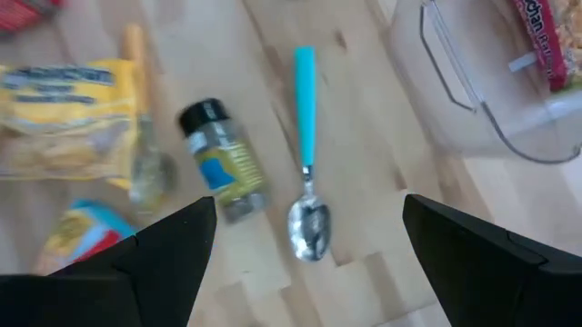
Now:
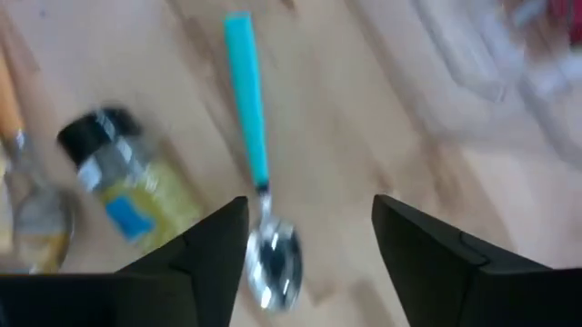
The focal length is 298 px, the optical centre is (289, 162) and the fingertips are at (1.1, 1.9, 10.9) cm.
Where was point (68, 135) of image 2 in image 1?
[184, 115]
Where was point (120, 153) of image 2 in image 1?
[216, 130]
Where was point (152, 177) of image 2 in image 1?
[234, 149]
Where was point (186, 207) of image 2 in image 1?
[254, 174]
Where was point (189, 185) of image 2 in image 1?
[255, 161]
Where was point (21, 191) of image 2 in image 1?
[140, 151]
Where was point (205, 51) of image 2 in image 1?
[278, 71]
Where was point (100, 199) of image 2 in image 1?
[197, 159]
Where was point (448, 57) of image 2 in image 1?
[449, 89]
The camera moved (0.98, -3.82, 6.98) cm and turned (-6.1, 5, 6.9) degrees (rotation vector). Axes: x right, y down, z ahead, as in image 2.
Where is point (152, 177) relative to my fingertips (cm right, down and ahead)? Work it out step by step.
Match in image 1: (234, 149)
Lens distortion: small
Without the rotation = (234, 149) rotated by (6.1, -5, -6.9) degrees = (203, 125)
Disparity in y = 125 - 177 = -52 px
Pixels from centre = 125 - 162 = -37 px
Depth = (focal length * move down - pixels from centre * move ahead) / disparity = (298 * (-3.82) - (-37) * 6.98) / (-52) = (-1138.36 - (-258.26)) / (-52) = -880.1 / (-52) = 16.9 cm
Right of the camera = (x - centre x) * depth / focal length = (152 - 289) * 16.9 / 298 = -7.8 cm
Down from the camera = (y - centre y) * depth / focal length = (177 - 162) * 16.9 / 298 = 0.9 cm
Offset = (right, down, depth) - fingertips = (-7.8, 0.9, 16.9) - (1.1, 1.9, 10.9) = (-8.9, -1.0, 6.0) cm
Between the fingers? no
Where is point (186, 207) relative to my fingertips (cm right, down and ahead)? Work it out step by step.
Match in image 1: (254, 174)
Lens distortion: small
Without the rotation = (254, 174) rotated by (6.1, -5, -6.9) degrees = (227, 148)
Disparity in y = 148 - 207 = -59 px
Pixels from centre = 148 - 162 = -14 px
Depth = (focal length * move down - pixels from centre * move ahead) / disparity = (298 * (-3.82) - (-14) * 6.98) / (-59) = (-1138.36 - (-97.72)) / (-59) = -1040.64 / (-59) = 17.6 cm
Right of the camera = (x - centre x) * depth / focal length = (186 - 289) * 17.6 / 298 = -6.1 cm
Down from the camera = (y - centre y) * depth / focal length = (207 - 162) * 17.6 / 298 = 2.7 cm
Offset = (right, down, depth) - fingertips = (-6.1, 2.7, 17.6) - (1.1, 1.9, 10.9) = (-7.2, 0.8, 6.7) cm
Between the fingers? no
